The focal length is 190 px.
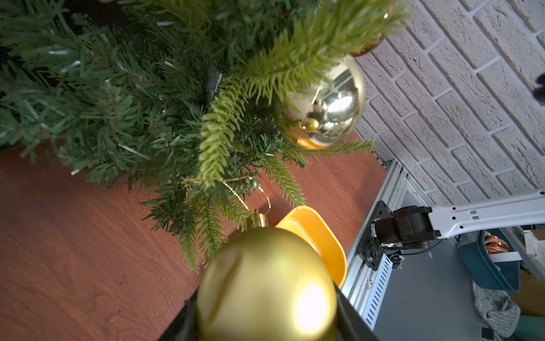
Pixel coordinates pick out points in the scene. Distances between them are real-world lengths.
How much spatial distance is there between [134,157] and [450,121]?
774mm

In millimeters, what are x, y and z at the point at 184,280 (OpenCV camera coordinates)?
(-137, 161, 315)

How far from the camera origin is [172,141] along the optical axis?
12.2cm

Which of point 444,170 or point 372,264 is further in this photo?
point 444,170

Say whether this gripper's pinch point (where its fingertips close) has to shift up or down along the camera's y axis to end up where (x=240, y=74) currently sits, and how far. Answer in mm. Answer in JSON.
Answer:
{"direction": "up", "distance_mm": 99}

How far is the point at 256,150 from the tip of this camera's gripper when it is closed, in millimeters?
112

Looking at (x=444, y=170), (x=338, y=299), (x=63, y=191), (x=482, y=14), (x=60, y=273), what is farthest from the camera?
(x=444, y=170)

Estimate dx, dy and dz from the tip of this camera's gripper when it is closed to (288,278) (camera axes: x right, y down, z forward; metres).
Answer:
(0.007, -0.017, -0.029)

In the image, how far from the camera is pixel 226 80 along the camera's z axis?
0.099 meters

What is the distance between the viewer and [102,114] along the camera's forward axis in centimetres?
10.9

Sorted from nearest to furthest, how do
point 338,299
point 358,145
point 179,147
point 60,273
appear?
point 338,299, point 179,147, point 358,145, point 60,273

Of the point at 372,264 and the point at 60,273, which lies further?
the point at 372,264

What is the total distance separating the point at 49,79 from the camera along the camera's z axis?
122mm

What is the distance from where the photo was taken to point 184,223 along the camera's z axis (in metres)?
0.151

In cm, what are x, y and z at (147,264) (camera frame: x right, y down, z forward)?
(-18.9, 12.9, 30.0)

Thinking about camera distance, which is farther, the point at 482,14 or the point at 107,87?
the point at 482,14

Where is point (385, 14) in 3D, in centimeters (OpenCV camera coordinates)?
(3.7, -4.8, 6.1)

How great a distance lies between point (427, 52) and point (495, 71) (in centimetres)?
14.9

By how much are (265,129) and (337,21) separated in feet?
0.384

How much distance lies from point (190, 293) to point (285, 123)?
12.52 inches

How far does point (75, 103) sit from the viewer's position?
117 millimetres

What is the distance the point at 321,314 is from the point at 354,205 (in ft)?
1.764

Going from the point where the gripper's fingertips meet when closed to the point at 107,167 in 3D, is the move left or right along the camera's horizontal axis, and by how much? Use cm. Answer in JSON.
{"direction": "left", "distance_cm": 10.3}

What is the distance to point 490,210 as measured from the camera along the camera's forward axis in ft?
1.131

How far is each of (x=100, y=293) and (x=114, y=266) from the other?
33 mm

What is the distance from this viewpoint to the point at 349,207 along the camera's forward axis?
0.542 m

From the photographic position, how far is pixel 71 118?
0.114 meters
